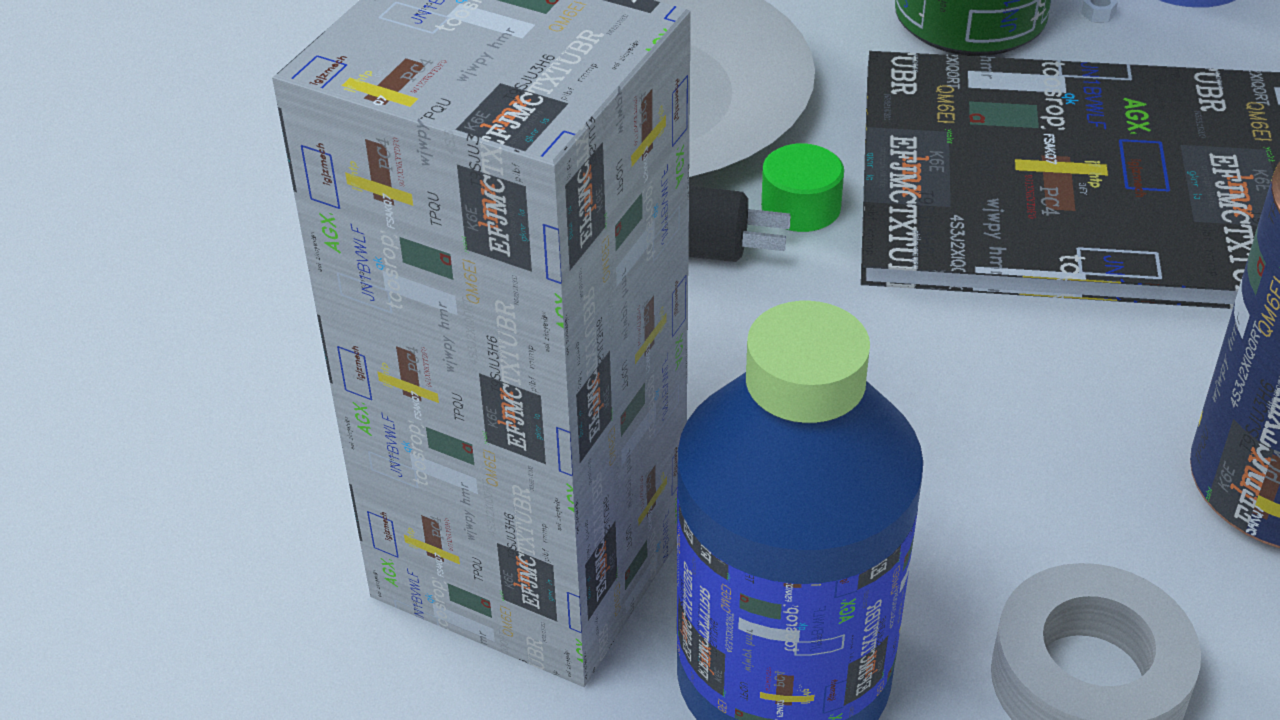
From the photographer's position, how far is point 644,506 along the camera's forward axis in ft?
1.703

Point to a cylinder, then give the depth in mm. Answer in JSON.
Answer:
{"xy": [803, 185], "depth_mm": 658}

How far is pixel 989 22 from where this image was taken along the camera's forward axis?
0.736m

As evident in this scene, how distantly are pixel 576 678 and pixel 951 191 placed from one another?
0.258m

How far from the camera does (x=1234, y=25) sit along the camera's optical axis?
767 mm

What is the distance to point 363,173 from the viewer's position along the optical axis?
41.9 centimetres

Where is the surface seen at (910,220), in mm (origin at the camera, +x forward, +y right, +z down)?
(660, 101, -52)

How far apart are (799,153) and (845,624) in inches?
10.09

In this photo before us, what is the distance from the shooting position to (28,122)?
72.7 cm

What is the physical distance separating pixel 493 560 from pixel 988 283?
0.237m

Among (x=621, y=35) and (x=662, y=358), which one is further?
(x=662, y=358)

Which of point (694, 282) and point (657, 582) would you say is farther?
point (694, 282)

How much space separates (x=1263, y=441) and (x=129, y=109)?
0.465 metres

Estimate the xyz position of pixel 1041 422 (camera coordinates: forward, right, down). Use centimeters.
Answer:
(59.8, 13.6, 2.1)

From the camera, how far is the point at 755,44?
742mm

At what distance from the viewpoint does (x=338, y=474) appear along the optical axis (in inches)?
23.02

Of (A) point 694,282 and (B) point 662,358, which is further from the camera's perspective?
(A) point 694,282

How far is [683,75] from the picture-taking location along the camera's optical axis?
0.439 metres
